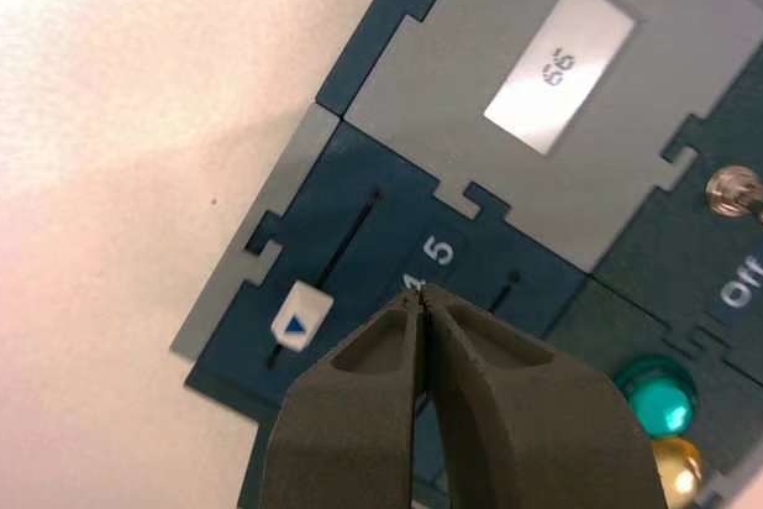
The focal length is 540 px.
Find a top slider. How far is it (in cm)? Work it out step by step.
Location: (300, 318)
Opposite edges: (283, 346), (316, 288)
Span in the image = √((316 - 283)² + (346 - 288)²) = 67 px
Physical span ≈ 2.2 cm
Distance from the camera = focal length · physical span / span in the image = 540 · 2.2 / 67 = 17.7 cm
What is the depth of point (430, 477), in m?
0.201
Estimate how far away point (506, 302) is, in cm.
18.5
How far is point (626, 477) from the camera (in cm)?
6.9
